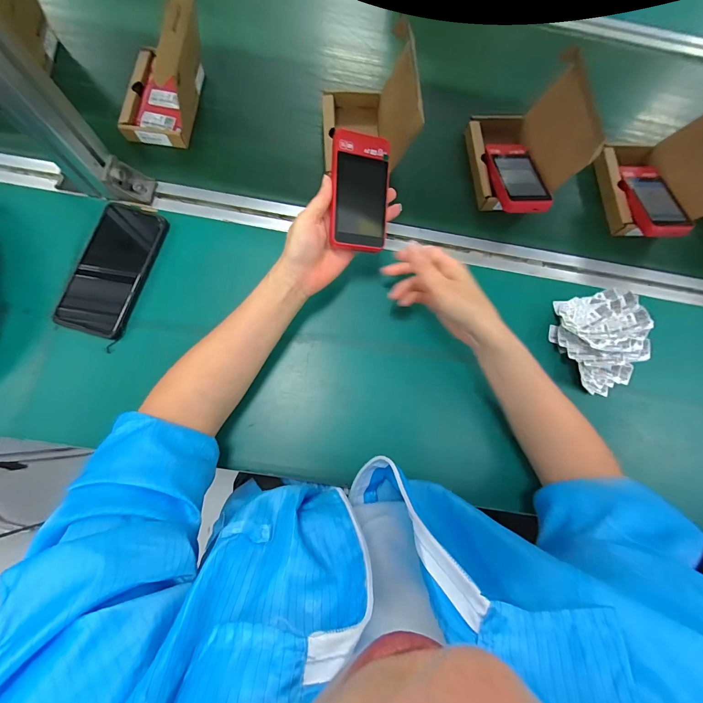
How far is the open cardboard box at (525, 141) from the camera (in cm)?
45.6
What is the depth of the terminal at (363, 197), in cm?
37.3
